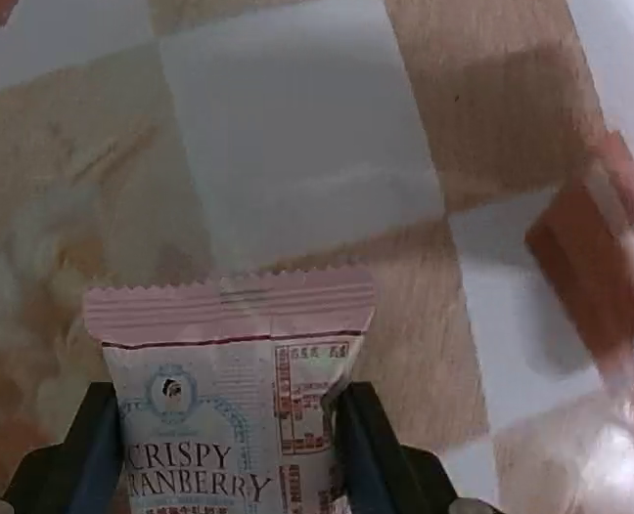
How far back from the lens is the checkered tablecloth at column 263, row 111? (Unit: m) Round it. 0.14 m
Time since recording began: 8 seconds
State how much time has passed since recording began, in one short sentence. 8 seconds have passed since recording began.
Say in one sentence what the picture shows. The picture shows a pink snack packet between two dark gripper jaws above a checked surface.
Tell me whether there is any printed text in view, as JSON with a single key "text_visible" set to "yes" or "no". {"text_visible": "yes"}
please estimate depth for pixel column 628, row 209
(Unit: m) Round it. 0.16 m
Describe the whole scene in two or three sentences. A pale pink packet labelled Crispy Cranberry is between the dark jaws of a gripper, over a surface with white and tan checks. A reddish-brown object is partly visible at the right edge. The left side of the surface has a blurry printed pattern in warm tones.
